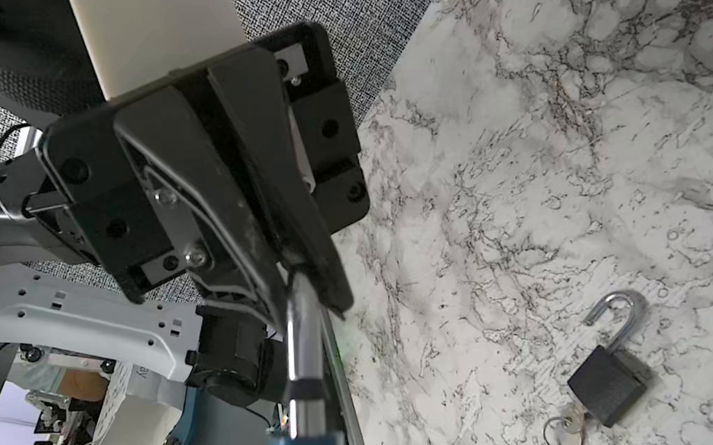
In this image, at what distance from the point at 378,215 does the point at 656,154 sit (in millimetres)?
295

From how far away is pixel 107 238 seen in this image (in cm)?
14.7

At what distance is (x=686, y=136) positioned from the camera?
285mm

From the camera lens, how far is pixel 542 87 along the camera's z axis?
0.40m

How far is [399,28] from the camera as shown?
2.271 ft

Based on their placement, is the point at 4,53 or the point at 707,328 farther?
the point at 707,328

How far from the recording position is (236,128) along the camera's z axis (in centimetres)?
11.8

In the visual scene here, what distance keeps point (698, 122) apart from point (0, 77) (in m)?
0.36

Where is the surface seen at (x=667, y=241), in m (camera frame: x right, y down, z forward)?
(0.170, 0.011, 0.271)

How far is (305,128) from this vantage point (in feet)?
0.55

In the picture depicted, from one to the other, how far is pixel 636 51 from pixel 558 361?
201mm

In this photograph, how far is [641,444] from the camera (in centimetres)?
24.3

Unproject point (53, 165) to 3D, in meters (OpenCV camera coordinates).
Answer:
(-0.088, -0.015, 0.129)

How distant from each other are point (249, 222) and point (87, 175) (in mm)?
65

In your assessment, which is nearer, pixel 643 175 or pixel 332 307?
pixel 332 307

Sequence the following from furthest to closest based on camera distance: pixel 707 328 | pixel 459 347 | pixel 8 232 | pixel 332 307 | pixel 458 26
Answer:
1. pixel 458 26
2. pixel 459 347
3. pixel 8 232
4. pixel 707 328
5. pixel 332 307

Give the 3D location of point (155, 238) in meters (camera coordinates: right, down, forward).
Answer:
(-0.069, 0.005, 0.154)

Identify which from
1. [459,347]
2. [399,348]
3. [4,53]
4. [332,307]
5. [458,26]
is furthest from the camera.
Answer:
[458,26]

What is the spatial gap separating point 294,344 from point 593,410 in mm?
231

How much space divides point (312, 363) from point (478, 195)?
1.151 ft

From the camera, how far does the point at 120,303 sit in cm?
41.1

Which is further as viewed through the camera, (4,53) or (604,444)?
(604,444)

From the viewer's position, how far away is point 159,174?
124 mm
